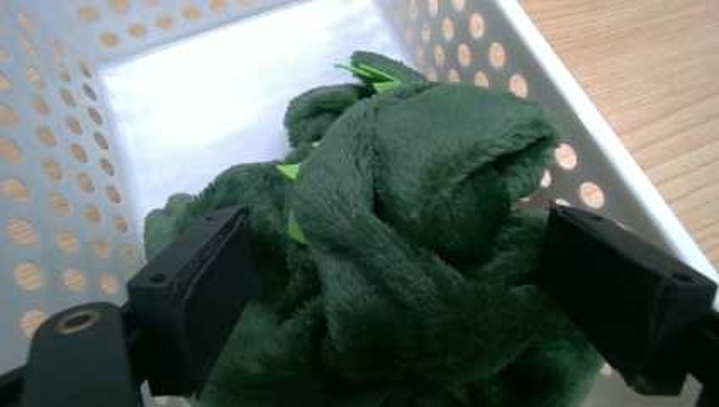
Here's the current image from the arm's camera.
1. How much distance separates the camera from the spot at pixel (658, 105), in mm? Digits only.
191
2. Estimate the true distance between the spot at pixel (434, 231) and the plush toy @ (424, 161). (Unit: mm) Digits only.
15
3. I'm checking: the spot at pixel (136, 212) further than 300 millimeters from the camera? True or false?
False
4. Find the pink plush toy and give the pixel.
Not visible
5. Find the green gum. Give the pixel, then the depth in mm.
No green gum visible
